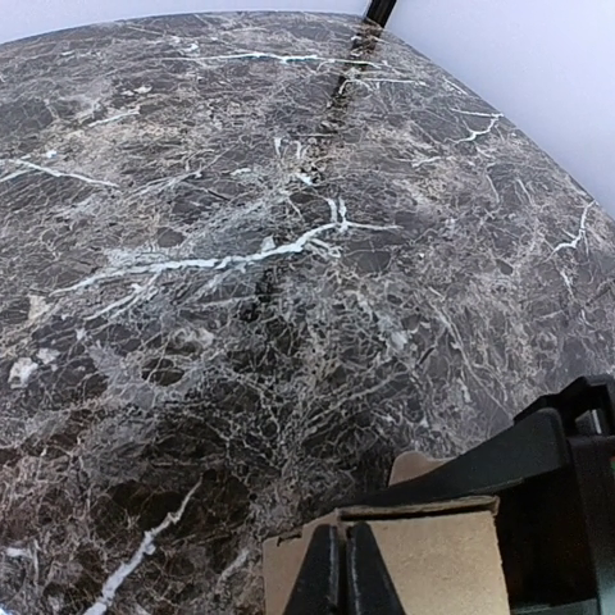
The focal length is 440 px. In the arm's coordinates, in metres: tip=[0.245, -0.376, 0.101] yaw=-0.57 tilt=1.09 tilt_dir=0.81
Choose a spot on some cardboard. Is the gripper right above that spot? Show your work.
Cardboard: pixel (438, 547)
Spot straight below the gripper: (348, 542)
Offset right in the image: about 0.026 m
Offset up in the image: about -0.001 m
Image right, in the arm's axes = (cos(yaw), sin(yaw)) = (cos(-0.57), sin(-0.57)) = (0.842, -0.540)
Image up, in the arm's axes = (-sin(yaw), cos(yaw)) = (0.540, 0.842)
Move = offset right * image right + offset up * image up = 0.026 * (0.842, -0.540) + (-0.001) * (0.540, 0.842) = (0.021, -0.015) m
Goal = tip + move = (0.245, -0.376) + (0.021, -0.015) = (0.266, -0.391) m
Length of the move = sqrt(0.021^2 + (-0.015)^2) = 0.026 m
Lined up (within 0.02 m)? 0.026 >= 0.02, so no
